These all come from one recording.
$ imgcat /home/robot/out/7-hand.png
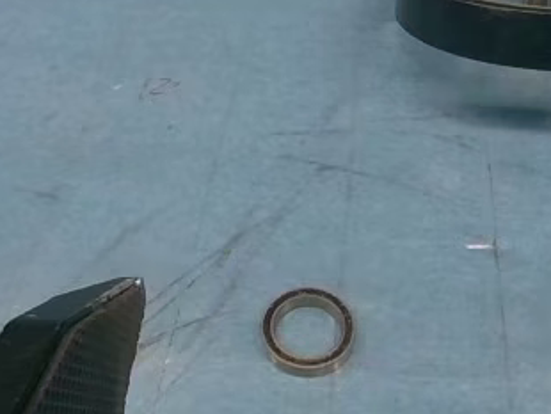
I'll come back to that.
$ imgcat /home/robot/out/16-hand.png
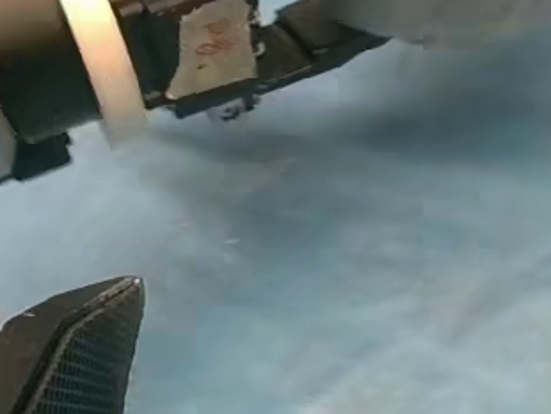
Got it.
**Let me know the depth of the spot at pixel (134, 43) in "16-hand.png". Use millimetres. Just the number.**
165

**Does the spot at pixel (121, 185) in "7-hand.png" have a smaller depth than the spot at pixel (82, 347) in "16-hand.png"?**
no

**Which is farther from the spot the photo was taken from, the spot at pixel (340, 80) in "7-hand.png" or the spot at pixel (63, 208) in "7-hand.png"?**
spot at pixel (340, 80) in "7-hand.png"

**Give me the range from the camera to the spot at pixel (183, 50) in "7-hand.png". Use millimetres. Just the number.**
226

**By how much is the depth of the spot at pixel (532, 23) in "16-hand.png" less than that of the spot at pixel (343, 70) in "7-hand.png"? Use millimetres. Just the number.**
40

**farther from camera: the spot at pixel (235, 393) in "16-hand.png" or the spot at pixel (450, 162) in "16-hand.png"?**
spot at pixel (450, 162) in "16-hand.png"

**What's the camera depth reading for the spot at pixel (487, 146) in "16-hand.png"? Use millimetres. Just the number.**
227

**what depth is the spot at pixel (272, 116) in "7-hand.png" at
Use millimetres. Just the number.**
206

